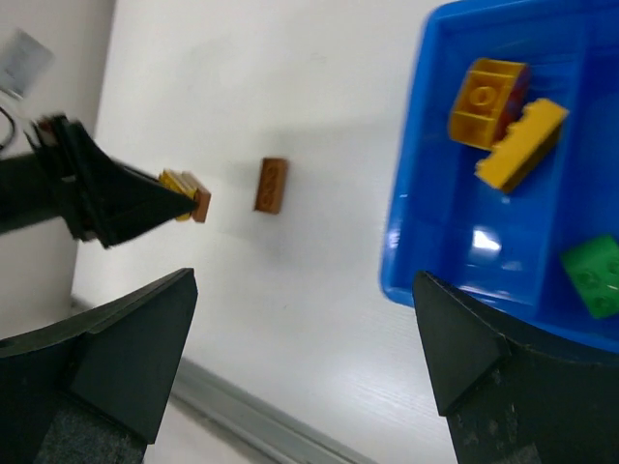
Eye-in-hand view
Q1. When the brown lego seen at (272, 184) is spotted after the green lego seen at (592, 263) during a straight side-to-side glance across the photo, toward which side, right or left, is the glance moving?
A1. Left.

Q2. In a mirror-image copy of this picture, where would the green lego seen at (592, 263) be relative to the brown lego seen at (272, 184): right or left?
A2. Left.

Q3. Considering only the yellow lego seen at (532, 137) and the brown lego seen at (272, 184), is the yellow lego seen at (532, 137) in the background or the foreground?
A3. The foreground.

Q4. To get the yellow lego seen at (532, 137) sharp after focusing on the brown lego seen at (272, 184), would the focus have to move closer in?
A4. Yes.

